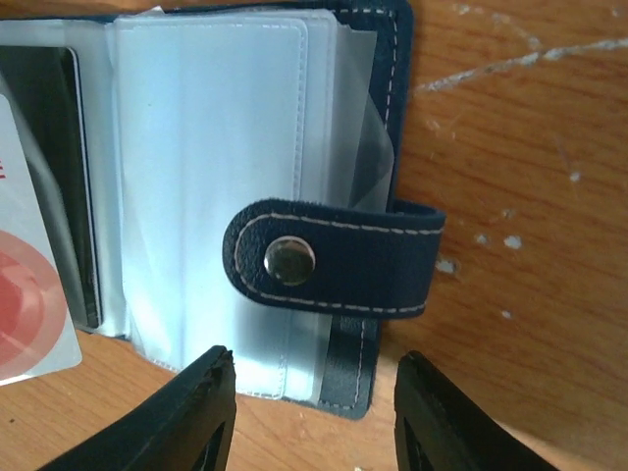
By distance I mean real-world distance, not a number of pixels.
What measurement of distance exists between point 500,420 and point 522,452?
4.7 cm

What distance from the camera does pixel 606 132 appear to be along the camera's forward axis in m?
0.072

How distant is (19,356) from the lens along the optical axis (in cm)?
11.3

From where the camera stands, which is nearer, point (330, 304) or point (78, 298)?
point (330, 304)

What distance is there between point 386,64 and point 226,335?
3.09 inches

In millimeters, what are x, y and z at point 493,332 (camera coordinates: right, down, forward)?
(42, 23, 88)

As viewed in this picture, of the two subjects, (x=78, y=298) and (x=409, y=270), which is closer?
(x=409, y=270)

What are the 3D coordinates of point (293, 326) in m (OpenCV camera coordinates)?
(-0.005, 0.024, 0.099)

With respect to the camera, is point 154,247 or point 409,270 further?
point 154,247

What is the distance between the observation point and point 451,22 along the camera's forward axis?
7.7 centimetres

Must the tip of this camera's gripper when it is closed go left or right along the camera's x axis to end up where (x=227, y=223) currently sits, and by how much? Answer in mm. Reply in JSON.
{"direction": "left", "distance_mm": 23}

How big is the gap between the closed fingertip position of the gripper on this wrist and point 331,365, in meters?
0.005

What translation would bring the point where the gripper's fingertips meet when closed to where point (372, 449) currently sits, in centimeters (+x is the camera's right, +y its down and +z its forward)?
(1.5, 3.0, 1.4)

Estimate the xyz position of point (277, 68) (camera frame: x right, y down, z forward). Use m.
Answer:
(-0.008, -0.036, 0.083)

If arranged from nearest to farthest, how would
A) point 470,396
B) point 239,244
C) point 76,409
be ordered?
point 239,244 < point 470,396 < point 76,409

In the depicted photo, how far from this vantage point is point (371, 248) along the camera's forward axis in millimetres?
73

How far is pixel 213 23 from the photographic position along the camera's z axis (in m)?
0.086

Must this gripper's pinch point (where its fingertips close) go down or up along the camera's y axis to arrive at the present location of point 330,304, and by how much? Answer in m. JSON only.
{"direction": "up", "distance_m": 0.019}

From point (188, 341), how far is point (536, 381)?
0.295 feet

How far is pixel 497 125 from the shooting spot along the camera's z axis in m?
0.078

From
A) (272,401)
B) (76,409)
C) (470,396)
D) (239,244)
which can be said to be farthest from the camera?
(76,409)

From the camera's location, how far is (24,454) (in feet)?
0.624

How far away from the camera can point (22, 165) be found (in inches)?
4.20

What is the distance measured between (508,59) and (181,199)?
3.18 inches

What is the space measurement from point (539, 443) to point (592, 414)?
14mm

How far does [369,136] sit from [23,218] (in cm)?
10.0

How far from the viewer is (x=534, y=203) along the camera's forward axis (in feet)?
0.259
